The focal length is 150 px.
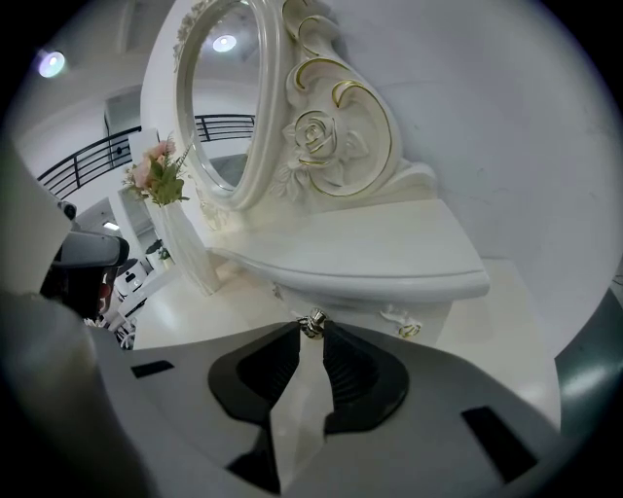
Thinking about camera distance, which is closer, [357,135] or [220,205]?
[357,135]

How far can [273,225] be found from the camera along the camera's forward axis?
260mm

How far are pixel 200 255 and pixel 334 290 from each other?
0.998 ft

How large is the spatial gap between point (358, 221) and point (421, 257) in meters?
0.08

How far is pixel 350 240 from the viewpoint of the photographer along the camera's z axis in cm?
10.5

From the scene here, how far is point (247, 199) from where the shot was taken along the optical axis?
284 millimetres

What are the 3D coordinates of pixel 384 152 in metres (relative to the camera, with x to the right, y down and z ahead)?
(0.074, -0.100, 0.125)

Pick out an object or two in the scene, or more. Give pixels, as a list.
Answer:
- drawer [375,316]

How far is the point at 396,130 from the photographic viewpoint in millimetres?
108

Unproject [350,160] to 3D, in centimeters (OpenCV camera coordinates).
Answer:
(4.3, -10.1, 14.9)

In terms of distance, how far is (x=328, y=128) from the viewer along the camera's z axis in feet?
0.43

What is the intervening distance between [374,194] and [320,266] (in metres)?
0.12

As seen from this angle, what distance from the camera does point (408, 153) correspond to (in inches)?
5.12

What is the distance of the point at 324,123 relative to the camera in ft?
0.43

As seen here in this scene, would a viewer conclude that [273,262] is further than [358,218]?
No

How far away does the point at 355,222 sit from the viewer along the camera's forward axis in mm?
135

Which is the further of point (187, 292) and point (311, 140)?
point (187, 292)

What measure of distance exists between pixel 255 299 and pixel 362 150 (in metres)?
0.26
